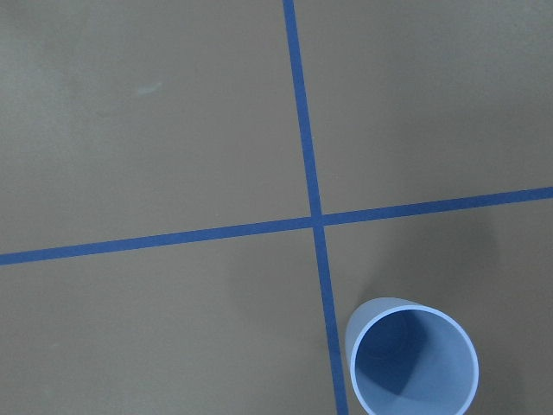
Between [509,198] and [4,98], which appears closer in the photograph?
[509,198]

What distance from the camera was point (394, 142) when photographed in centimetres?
36.6

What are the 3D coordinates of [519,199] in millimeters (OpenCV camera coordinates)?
(217, -9, 358)

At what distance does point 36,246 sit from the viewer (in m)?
0.38

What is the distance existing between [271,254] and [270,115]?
0.421 ft

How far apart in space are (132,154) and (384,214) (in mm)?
239

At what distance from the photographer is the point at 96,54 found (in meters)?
0.38

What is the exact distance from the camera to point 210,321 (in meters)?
0.36

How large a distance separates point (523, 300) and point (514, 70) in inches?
8.16

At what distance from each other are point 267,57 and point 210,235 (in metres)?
0.17

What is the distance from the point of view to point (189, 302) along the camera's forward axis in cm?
36.6

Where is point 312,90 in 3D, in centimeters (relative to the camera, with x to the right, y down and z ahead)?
(3.3, -11.1, 37.2)

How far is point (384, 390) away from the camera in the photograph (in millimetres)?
307

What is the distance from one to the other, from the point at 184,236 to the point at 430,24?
300 mm

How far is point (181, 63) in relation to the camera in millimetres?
379

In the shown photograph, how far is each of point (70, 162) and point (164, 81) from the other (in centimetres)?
11.7

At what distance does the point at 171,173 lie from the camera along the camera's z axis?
0.37m

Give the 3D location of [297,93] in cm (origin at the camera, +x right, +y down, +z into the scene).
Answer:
(1.9, -10.7, 37.2)

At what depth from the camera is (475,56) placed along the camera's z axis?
1.205 feet

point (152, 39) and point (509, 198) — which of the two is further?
point (152, 39)
